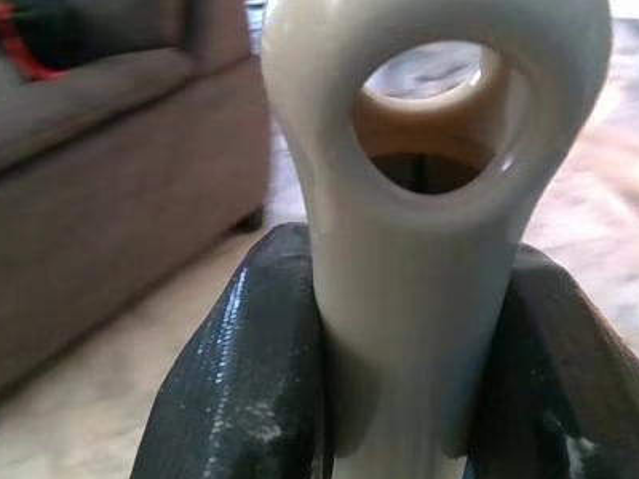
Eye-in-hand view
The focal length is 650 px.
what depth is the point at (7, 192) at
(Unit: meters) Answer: 1.009
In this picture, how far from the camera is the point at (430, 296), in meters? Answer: 0.063
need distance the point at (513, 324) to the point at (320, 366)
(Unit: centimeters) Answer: 2.3
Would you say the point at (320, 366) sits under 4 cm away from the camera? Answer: no
